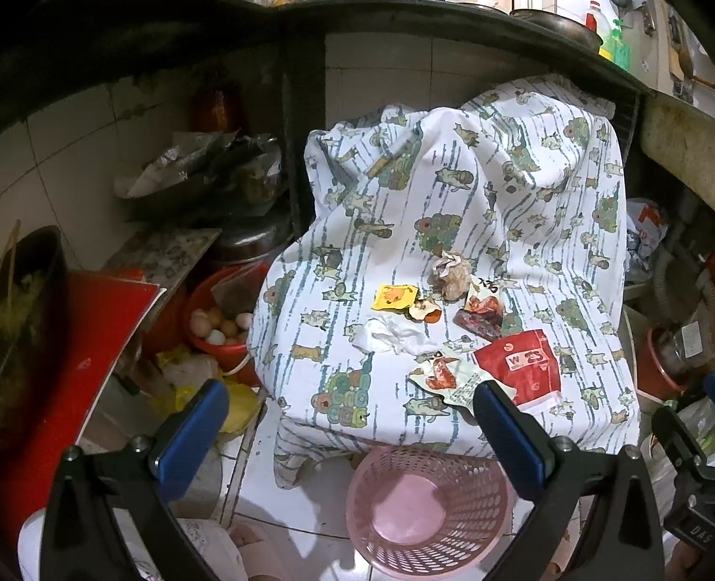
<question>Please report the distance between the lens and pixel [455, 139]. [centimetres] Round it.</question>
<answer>31 centimetres.</answer>
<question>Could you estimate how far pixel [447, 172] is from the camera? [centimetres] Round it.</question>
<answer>34 centimetres.</answer>
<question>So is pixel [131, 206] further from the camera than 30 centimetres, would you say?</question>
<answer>Yes.</answer>
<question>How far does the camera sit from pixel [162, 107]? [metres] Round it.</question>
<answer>0.54 metres.</answer>
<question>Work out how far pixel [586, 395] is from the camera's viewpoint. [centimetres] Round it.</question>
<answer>29 centimetres.</answer>
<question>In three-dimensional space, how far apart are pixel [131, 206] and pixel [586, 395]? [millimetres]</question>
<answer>1001 millimetres.</answer>
